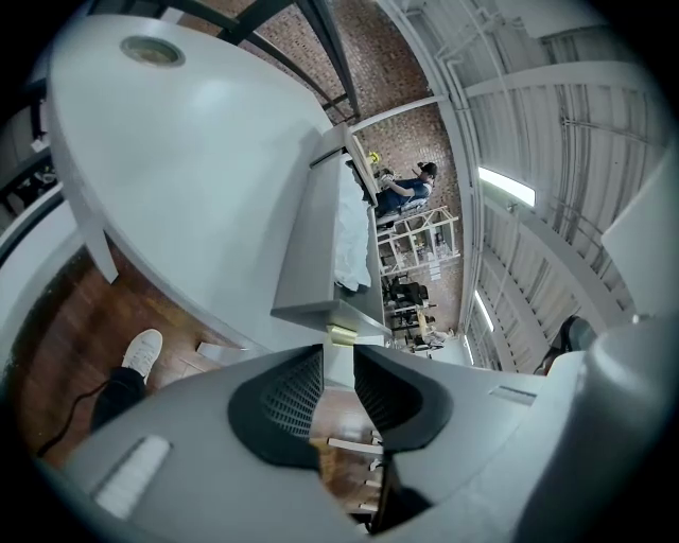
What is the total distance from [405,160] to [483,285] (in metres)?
4.00

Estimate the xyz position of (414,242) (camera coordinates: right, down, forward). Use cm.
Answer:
(145.9, -53.8, 289.3)

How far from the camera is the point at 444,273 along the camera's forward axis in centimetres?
376.7

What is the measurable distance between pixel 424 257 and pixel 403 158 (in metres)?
2.06

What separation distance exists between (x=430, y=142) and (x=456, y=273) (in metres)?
3.20

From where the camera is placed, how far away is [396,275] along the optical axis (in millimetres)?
3543

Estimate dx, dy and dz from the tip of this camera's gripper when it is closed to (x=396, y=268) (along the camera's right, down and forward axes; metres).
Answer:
(1.270, -0.083, 3.316)

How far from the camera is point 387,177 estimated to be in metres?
1.65

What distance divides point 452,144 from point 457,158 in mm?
262

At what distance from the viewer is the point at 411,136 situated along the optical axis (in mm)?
2041

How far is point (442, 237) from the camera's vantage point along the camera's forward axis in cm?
297.9

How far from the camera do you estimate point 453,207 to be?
266.7 cm

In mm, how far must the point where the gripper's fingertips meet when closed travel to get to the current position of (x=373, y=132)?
3099

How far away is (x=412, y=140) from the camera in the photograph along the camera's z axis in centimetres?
208.2

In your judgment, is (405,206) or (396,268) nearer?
(405,206)

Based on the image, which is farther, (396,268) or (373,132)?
(396,268)

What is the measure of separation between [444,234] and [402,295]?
5.040 feet

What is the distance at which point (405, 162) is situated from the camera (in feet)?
7.68

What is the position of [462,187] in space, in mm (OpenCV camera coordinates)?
(2314, -1560, 2365)

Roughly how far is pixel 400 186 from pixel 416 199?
0.25m

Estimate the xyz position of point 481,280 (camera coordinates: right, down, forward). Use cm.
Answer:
(409.5, 29.8, 370.6)

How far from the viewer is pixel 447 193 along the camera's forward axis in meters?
2.53
